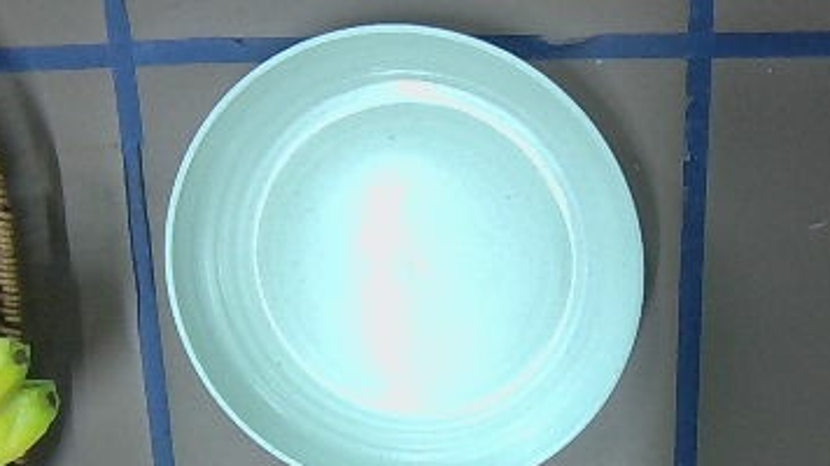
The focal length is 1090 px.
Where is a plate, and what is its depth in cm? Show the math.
Pixel: (406, 257)
Edges: (166, 262), (644, 262)
Size in the image = 644 - 166 = 478 px
True size ≈ 19.7 cm
Depth = focal length · true size / size in the image = 1090 · 19.7 / 478 = 44.9 cm
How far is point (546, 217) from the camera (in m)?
0.452
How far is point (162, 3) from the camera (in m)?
0.447
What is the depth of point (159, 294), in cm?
48.0
